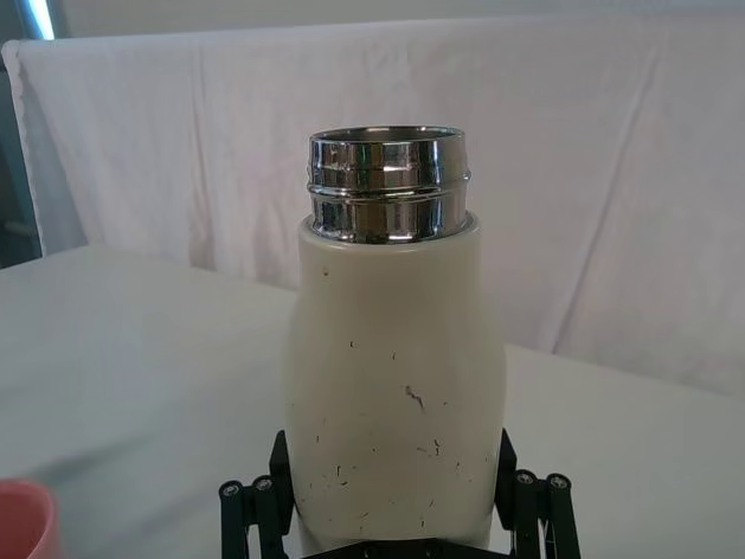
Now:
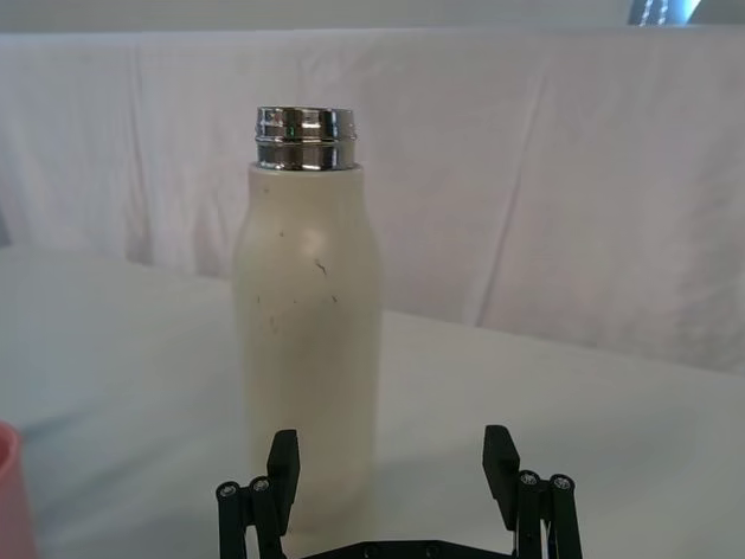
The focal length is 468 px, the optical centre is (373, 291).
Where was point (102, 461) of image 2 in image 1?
[152, 502]
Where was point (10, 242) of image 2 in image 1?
[84, 239]
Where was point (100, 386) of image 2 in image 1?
[155, 410]
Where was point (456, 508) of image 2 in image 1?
out of view
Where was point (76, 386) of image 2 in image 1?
[132, 409]
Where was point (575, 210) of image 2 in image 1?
[680, 225]
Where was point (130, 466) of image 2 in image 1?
[181, 510]
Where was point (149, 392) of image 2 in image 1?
[204, 420]
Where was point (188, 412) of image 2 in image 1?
[242, 447]
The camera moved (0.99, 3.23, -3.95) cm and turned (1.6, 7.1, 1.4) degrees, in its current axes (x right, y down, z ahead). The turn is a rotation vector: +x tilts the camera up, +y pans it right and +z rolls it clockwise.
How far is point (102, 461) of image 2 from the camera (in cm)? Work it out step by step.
Same point in image 1: (152, 502)
Lens distortion: small
With the camera's turn undone = (152, 502) rotated by (-1.6, -7.1, -1.4) degrees = (78, 540)
Parallax in y = 540 - 461 = 79 px
Pixels from centre = 540 - 291 = 249 px
Depth = (focal length × move down - pixels from centre × move ahead) / parallax = (468 × 3.23 - 249 × (-3.95)) / 79 = (1511.64 - (-983.55)) / 79 = 2495.19 / 79 = 31.6 cm
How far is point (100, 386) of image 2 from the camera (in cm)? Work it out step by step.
Same point in image 1: (155, 410)
Lens distortion: small
With the camera's turn undone = (155, 410) rotated by (-1.6, -7.1, -1.4) degrees = (81, 439)
Parallax in y = 439 - 386 = 53 px
Pixels from centre = 439 - 291 = 148 px
Depth = (focal length × move down - pixels from centre × move ahead) / parallax = (468 × 3.23 - 148 × (-3.95)) / 53 = (1511.64 - (-584.6)) / 53 = 2096.24 / 53 = 39.6 cm
